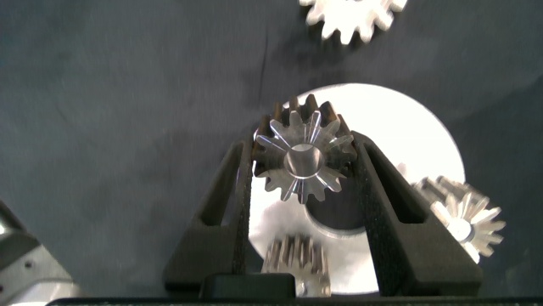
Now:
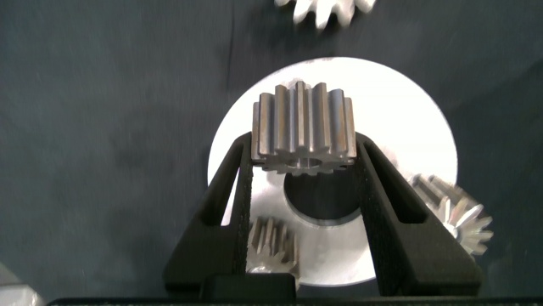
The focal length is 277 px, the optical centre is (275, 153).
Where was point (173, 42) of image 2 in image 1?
[214, 58]
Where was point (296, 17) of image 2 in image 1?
[324, 34]
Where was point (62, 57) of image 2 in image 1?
[118, 71]
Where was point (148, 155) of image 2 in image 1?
[185, 158]
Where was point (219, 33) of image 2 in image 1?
[254, 50]
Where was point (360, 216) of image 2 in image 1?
hidden
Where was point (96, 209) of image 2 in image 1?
[135, 206]
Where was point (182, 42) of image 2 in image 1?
[222, 58]
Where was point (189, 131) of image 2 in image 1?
[224, 136]
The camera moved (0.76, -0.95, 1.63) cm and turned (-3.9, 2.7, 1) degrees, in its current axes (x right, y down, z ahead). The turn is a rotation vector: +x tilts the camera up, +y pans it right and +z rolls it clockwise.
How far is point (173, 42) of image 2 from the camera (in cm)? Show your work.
In image 1: (214, 58)
Lens distortion: small
Corrected for the turn = (214, 58) rotated by (3.9, -2.7, -1) degrees = (196, 36)
Shift in x = 196 - 173 = 23 px
Pixels from centre = 196 - 275 = -79 px
Depth = (focal length * move right - pixels from centre * move ahead) / shift = (277 * 0.76 - (-79) * 1.63) / 23 = (210.52 - (-128.77)) / 23 = 339.29 / 23 = 14.8 cm
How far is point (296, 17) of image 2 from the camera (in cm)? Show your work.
In image 1: (324, 34)
Lens distortion: small
Corrected for the turn = (324, 34) rotated by (3.9, -2.7, -1) degrees = (310, 11)
Shift in x = 310 - 296 = 14 px
Pixels from centre = 310 - 275 = 35 px
Depth = (focal length * move right - pixels from centre * move ahead) / shift = (277 * 0.76 - 35 * 1.63) / 14 = (210.52 - 57.05) / 14 = 153.47 / 14 = 11.0 cm
